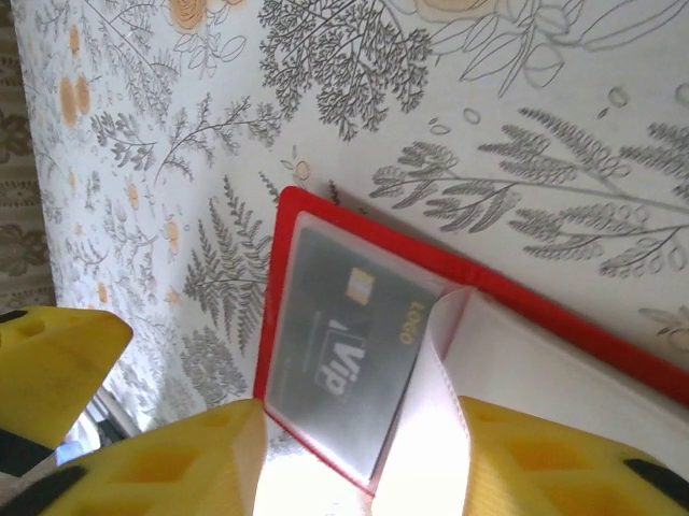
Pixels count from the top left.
Prompt: Please report the distance between the lens and the surface at (x=399, y=171). Reply in plain English.
Response: Its depth is about 13.4 centimeters.

Prompt: Determine the additional camera distance of the surface at (x=264, y=398) over the surface at (x=329, y=387). Reply in plain English.
Response: My estimate is 2.9 centimeters.

Prompt: What's the z-distance of the pale whitish pocket leaf at (x=431, y=420) from the camera? Reply in plain English.
Response: Estimated at 12.9 centimeters.

Prompt: Distance, the surface at (x=329, y=387) to the pale whitish pocket leaf at (x=431, y=420)? Reply in plain English.
Response: approx 4.3 centimeters

Prompt: Estimate the real-world distance between the surface at (x=264, y=398) and the surface at (x=399, y=171). Reply in plain English.
Response: My estimate is 11.7 centimeters.

Prompt: Next, the distance between the surface at (x=202, y=449) and the surface at (x=565, y=303). Reply in plain English.
Response: About 9.0 centimeters.

